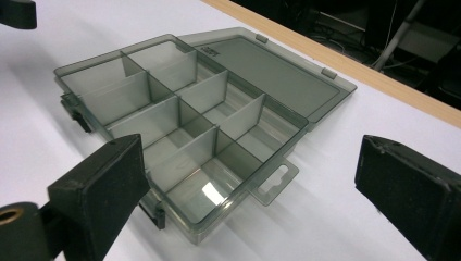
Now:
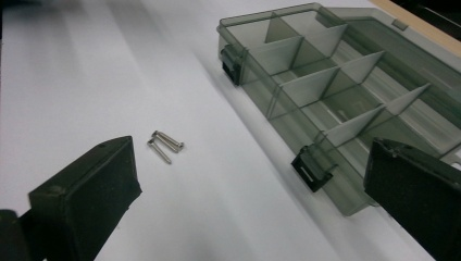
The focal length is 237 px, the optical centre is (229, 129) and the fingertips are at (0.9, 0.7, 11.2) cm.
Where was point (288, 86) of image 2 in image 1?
[122, 127]
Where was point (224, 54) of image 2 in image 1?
[63, 105]
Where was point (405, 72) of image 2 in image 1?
[247, 86]
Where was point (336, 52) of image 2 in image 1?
[199, 76]
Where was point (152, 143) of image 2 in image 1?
out of view
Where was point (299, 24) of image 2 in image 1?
[149, 58]
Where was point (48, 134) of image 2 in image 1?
out of view
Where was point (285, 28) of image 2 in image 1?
[133, 65]
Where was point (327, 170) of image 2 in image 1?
[156, 207]
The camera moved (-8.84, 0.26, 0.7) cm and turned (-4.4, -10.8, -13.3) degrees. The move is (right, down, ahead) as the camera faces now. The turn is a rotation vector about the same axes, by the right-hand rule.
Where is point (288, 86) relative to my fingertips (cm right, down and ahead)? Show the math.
Match in image 1: (122, 127)
Lens distortion: small
Corrected for the turn = (122, 127) rotated by (4.4, 10.8, 13.3) degrees = (176, 91)
Shift in x = 176 − 288 = -112 px
Pixels from centre = 176 − 229 = -53 px
Depth = (focal length × move right − pixels from centre × move ahead) ÷ shift = (237 × (-8.84) − (-53) × 0.7) ÷ (-112) = (-2095.08 − (-37.1)) ÷ (-112) = -2057.98 ÷ (-112) = 18.4 cm
Right of the camera = (x − centre x) × depth ÷ focal length = (288 − 229) × 18.4 ÷ 237 = 4.6 cm
Down from the camera = (y − centre y) × depth ÷ focal length = (86 − 129) × 18.4 ÷ 237 = -3.3 cm
Offset = (right, down, depth) − fingertips = (4.6, -3.3, 18.4) − (0.9, 0.7, 11.2) = (3.7, -4.0, 7.2) cm
Between the fingers? no
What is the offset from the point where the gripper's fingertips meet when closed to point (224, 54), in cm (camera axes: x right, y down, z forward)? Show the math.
Match in image 1: (63, 105)
Lens distortion: small
Corrected for the turn = (63, 105) rotated by (4.4, 10.8, 13.3) degrees = (131, 60)
Shift in x = 131 − 224 = -93 px
Pixels from centre = 131 − 229 = -98 px
Depth = (focal length × move right − pixels from centre × move ahead) ÷ shift = (237 × (-8.84) − (-98) × 0.7) ÷ (-93) = (-2095.08 − (-68.6)) ÷ (-93) = -2026.48 ÷ (-93) = 21.8 cm
Right of the camera = (x − centre x) × depth ÷ focal length = (224 − 229) × 21.8 ÷ 237 = -0.5 cm
Down from the camera = (y − centre y) × depth ÷ focal length = (54 − 129) × 21.8 ÷ 237 = -6.9 cm
Offset = (right, down, depth) − fingertips = (-0.5, -6.9, 21.8) − (0.9, 0.7, 11.2) = (-1.4, -7.6, 10.6) cm
Between the fingers? no
